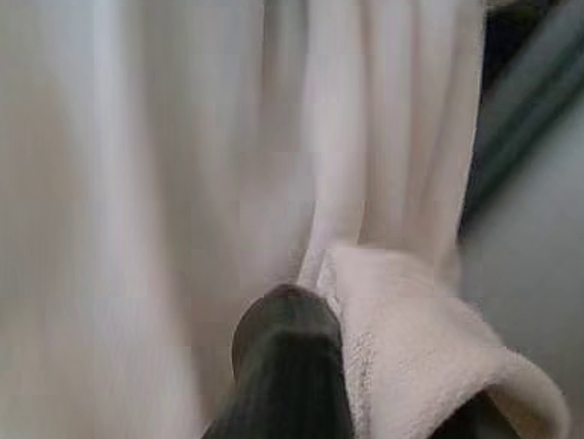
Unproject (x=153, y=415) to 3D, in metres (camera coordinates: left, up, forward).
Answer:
(0.019, -0.027, 0.085)

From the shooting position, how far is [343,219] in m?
0.11

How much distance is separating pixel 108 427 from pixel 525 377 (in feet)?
0.18

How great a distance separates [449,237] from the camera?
5.03 inches

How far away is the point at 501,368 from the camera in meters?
0.06

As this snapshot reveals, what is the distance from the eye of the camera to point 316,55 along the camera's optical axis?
0.397ft

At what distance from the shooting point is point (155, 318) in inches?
3.66

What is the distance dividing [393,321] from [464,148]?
0.07m

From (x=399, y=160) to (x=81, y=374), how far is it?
69 mm

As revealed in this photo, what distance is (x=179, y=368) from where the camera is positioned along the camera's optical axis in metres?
0.09

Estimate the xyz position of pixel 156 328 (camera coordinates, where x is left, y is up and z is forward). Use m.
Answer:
(0.020, -0.016, 0.092)

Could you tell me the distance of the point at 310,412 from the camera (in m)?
0.06

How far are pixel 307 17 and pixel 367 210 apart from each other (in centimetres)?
3.9

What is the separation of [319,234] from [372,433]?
1.92 inches

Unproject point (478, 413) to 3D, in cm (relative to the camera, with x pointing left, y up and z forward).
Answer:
(-1.9, -2.0, 6.3)

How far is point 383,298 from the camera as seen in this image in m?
0.08

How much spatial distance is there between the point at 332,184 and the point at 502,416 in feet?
0.19

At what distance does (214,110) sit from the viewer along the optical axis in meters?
0.11
